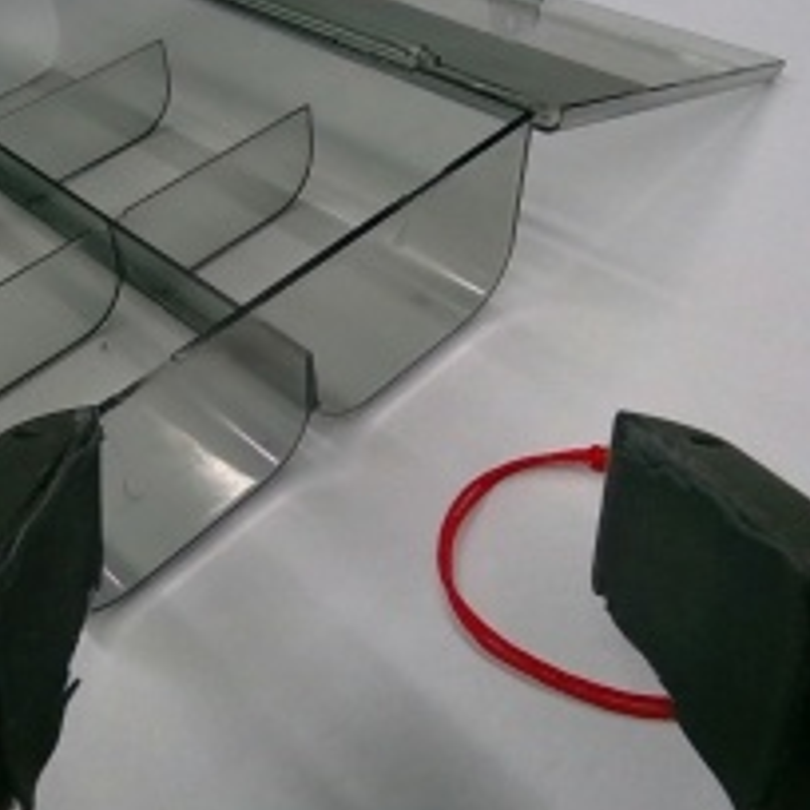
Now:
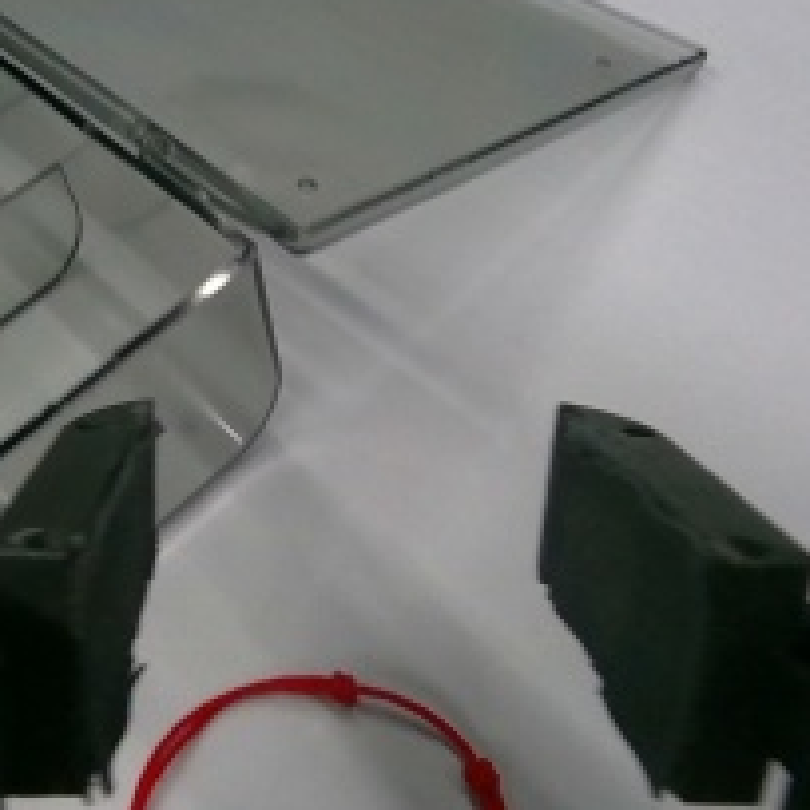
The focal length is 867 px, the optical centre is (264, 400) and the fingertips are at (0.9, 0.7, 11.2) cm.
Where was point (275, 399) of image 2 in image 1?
[505, 266]
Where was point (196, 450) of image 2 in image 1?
[430, 314]
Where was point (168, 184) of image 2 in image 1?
[440, 84]
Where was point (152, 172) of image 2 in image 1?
[428, 75]
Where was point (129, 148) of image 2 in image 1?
[406, 62]
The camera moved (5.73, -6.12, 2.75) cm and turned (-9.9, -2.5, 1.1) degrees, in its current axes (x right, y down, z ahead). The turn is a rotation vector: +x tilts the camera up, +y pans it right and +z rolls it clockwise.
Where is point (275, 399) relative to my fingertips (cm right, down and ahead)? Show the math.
Same point in image 1: (505, 266)
Lens distortion: small
Corrected for the turn = (505, 266) rotated by (9.9, 2.5, -1.1) degrees = (554, 98)
Disparity in y = 98 - 399 = -301 px
Pixels from centre = 98 - 400 = -302 px
Depth = (focal length * move down - pixels from centre * move ahead) / disparity = (867 * (-6.12) - (-302) * 2.75) / (-301) = (-5306.04 - (-830.5)) / (-301) = -4475.54 / (-301) = 14.9 cm
Right of the camera = (x - centre x) * depth / focal length = (275 - 264) * 14.9 / 867 = 0.2 cm
Down from the camera = (y - centre y) * depth / focal length = (399 - 400) * 14.9 / 867 = 0.0 cm
Offset = (right, down, depth) - fingertips = (0.2, 0.0, 14.9) - (0.9, 0.7, 11.2) = (-0.7, -0.7, 3.7) cm
Between the fingers? no
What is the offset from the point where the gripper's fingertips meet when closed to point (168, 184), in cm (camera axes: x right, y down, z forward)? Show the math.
Same point in image 1: (440, 84)
Lens distortion: small
Corrected for the turn = (440, 84) rotated by (9.9, 2.5, -1.1) degrees = (488, -108)
Disparity in x = 488 - 168 = 320 px
Pixels from centre = 488 - 264 = 224 px
Depth = (focal length * move right - pixels from centre * move ahead) / disparity = (867 * 5.73 - 224 * 2.75) / 320 = (4967.91 - 616) / 320 = 4351.91 / 320 = 13.6 cm
Right of the camera = (x - centre x) * depth / focal length = (168 - 264) * 13.6 / 867 = -1.5 cm
Down from the camera = (y - centre y) * depth / focal length = (184 - 400) * 13.6 / 867 = -3.4 cm
Offset = (right, down, depth) - fingertips = (-1.5, -3.4, 13.6) - (0.9, 0.7, 11.2) = (-2.4, -4.1, 2.4) cm
Between the fingers? no
